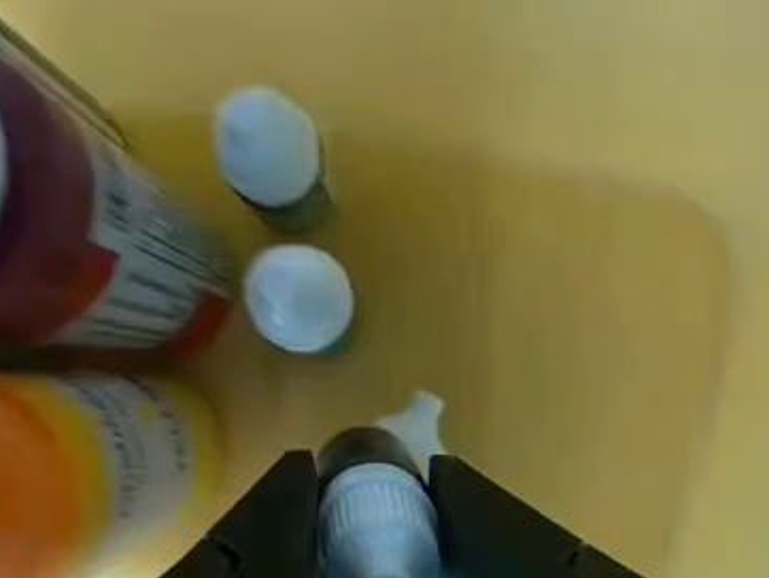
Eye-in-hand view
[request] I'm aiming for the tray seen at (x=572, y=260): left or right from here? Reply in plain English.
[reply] Aligning the TCP with the tray seen at (x=572, y=260) requires a shift to the right.
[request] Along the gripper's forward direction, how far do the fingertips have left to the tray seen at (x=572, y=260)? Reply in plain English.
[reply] The forward distance from the fingertips along the approach axis to the tray seen at (x=572, y=260) is 1.9 inches.
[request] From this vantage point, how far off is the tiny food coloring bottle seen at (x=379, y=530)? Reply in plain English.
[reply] The image puts the tiny food coloring bottle seen at (x=379, y=530) at a depth of 3.3 inches.
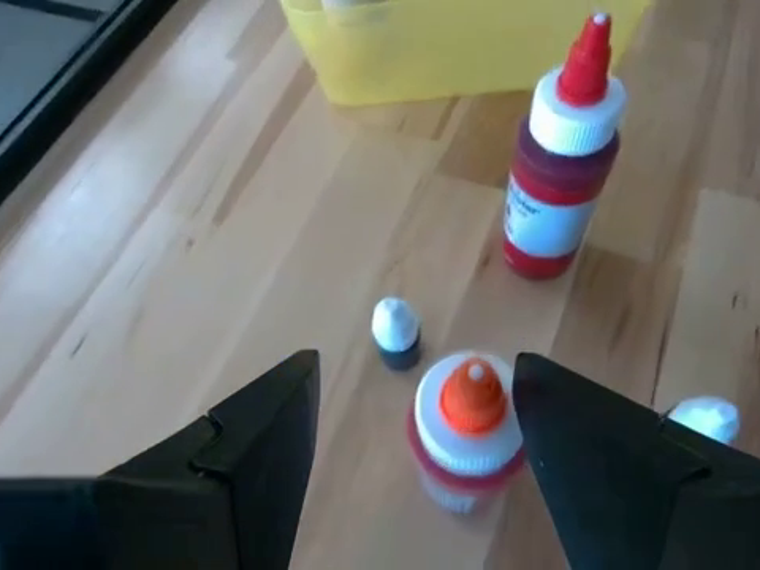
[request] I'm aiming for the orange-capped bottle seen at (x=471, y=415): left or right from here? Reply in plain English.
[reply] Aligning the TCP with the orange-capped bottle seen at (x=471, y=415) requires a shift to the right.
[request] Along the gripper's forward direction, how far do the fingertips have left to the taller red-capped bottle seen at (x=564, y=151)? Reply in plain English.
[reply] The forward distance from the fingertips along the approach axis to the taller red-capped bottle seen at (x=564, y=151) is 3.1 inches.
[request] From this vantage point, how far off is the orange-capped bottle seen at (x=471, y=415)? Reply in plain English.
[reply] The image puts the orange-capped bottle seen at (x=471, y=415) at a depth of 4.7 inches.
